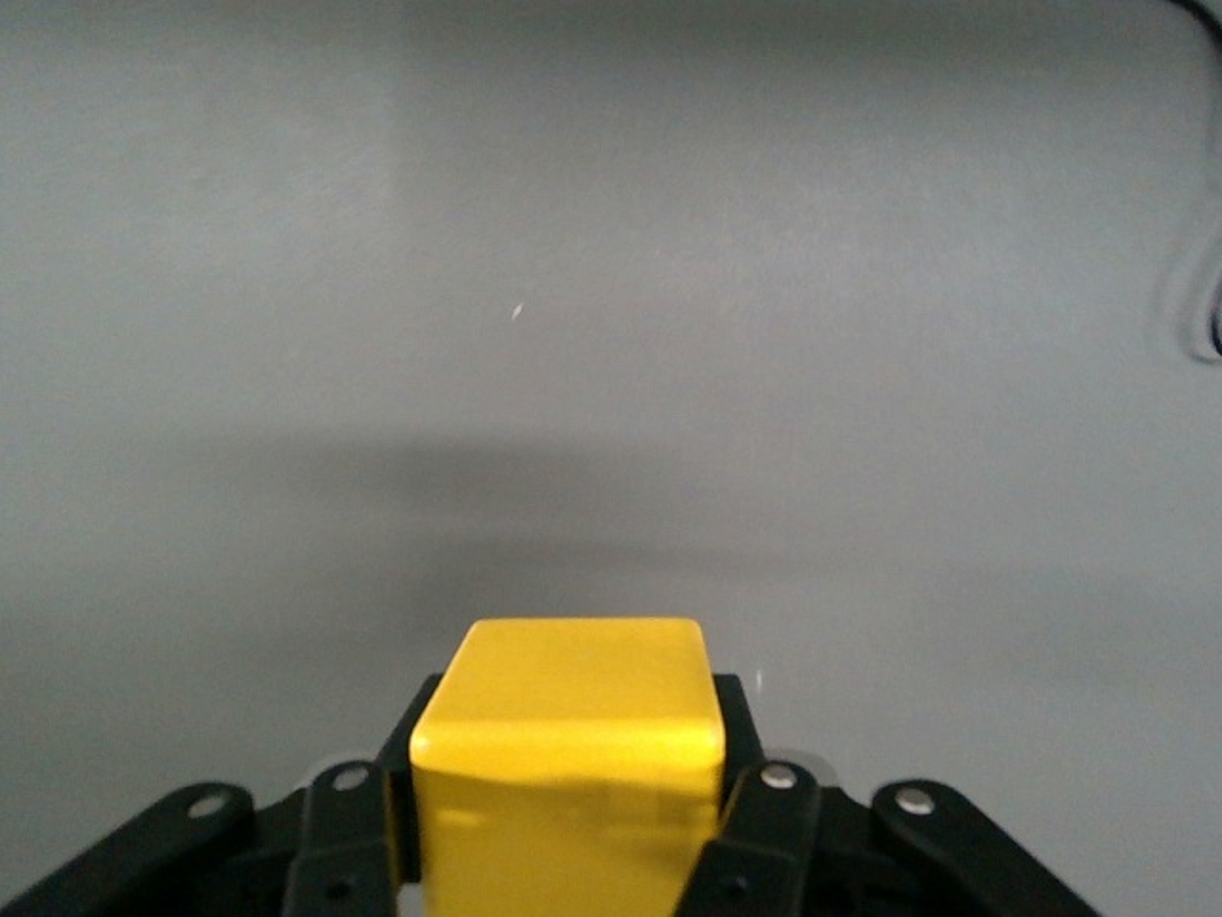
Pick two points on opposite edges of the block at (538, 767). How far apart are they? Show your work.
Actual size: about 4.9 cm
Edges: (411, 767), (724, 767)
Size in the image = 724 - 411 = 313 px
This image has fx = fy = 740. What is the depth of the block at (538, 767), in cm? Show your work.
Distance from the camera = focal length * actual size / size in the image = 740 * 4.9 / 313 = 11.6 cm
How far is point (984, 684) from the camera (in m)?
0.395
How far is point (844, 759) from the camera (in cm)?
41.0
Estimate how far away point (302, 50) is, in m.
0.346
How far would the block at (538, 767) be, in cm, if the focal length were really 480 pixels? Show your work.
Distance from the camera = focal length * actual size / size in the image = 480 * 4.9 / 313 = 7.5 cm
